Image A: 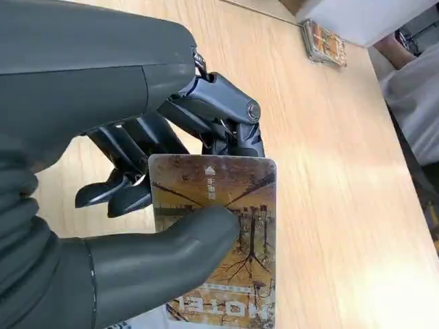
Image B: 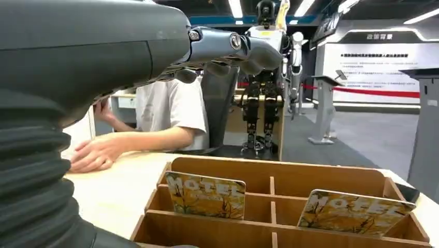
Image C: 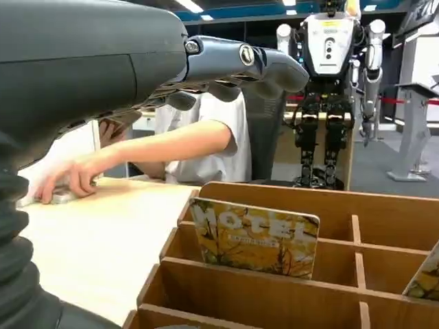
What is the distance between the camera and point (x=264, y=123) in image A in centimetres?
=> Approx. 38.3 cm.
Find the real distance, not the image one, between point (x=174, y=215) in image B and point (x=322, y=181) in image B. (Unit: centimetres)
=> Approx. 12.2 cm.
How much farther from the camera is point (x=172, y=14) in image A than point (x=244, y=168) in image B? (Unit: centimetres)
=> 14.9 cm.
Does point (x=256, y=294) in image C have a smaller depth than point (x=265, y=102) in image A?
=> Yep.
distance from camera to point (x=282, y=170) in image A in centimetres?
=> Approx. 37.7 cm.
